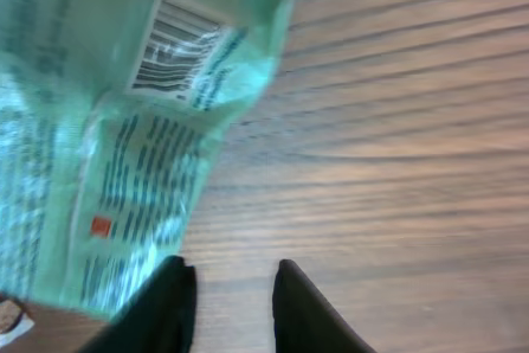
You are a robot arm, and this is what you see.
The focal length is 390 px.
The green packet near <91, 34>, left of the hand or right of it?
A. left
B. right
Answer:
A. left
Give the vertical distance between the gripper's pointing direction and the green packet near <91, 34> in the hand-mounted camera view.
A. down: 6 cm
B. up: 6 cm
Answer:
B. up: 6 cm
